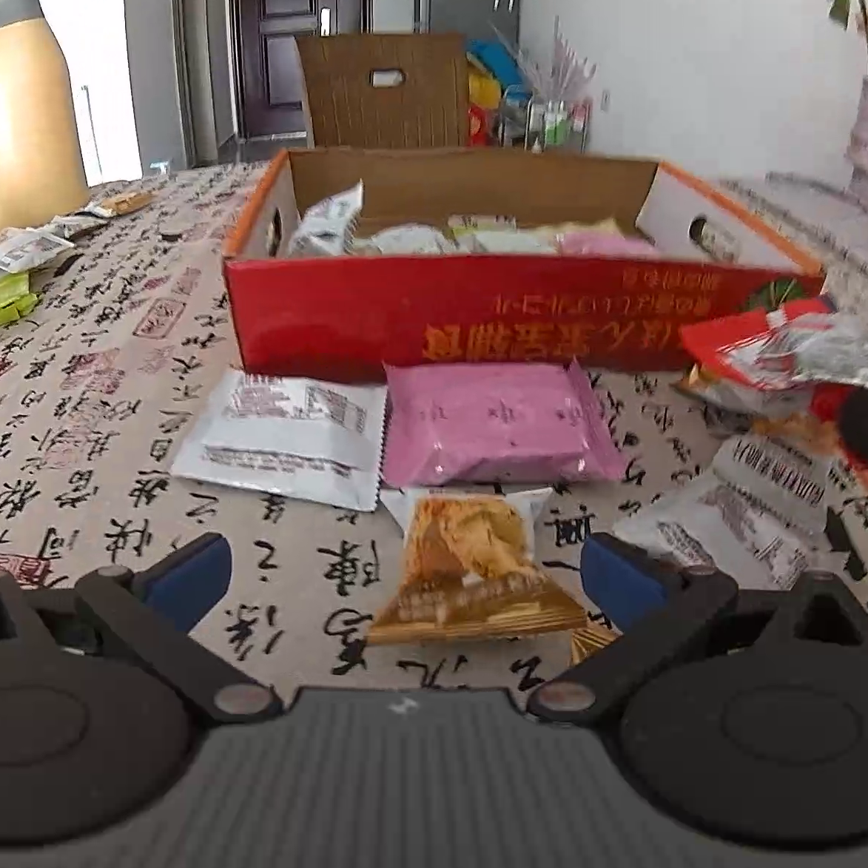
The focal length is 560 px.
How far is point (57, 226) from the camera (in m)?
0.445
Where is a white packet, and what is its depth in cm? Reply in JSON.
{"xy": [326, 228], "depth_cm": 25.7}
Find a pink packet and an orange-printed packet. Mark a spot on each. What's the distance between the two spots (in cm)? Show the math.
Pink packet: at (462, 421), depth ≈ 21.9 cm
Orange-printed packet: at (474, 581), depth ≈ 15.0 cm
Difference in the image plane ≈ 4.3 cm
Depth difference = 21.9 - 15.0 = 6.9 cm
Distance = sqrt(difference in the image plane^2 + depth difference^2) = sqrt(4.3^2 + 6.9^2) = 8.1 cm
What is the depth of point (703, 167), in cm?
120.3
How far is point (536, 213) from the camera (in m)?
0.444
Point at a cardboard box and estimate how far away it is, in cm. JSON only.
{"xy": [334, 317], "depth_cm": 24.2}
